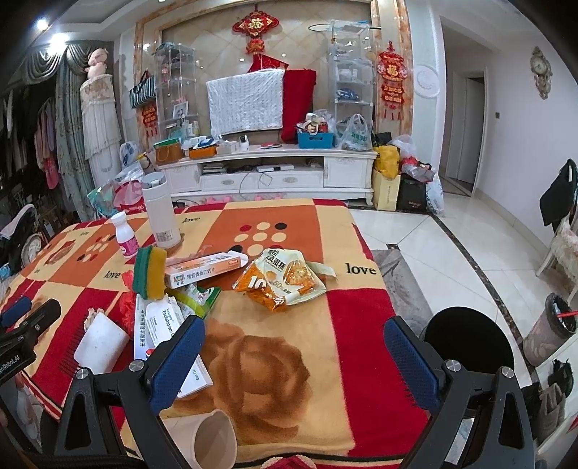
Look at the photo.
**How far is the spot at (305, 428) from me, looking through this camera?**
Maybe 18 centimeters.

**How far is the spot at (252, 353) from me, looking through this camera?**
Maybe 26 centimeters.

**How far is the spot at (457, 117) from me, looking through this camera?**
Maybe 244 centimeters.

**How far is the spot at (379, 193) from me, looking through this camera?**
Maybe 172 centimeters.

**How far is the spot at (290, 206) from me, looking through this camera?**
Maybe 62 centimeters.

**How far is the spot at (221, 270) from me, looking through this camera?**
Maybe 35 centimeters.

